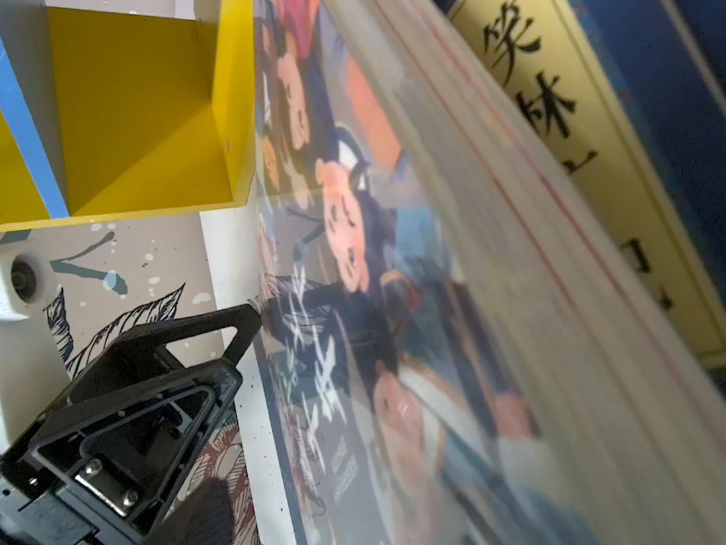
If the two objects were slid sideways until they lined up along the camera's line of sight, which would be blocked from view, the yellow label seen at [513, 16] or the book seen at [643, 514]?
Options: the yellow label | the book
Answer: the yellow label
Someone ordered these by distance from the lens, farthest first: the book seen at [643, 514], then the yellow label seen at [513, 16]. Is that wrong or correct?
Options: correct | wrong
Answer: wrong
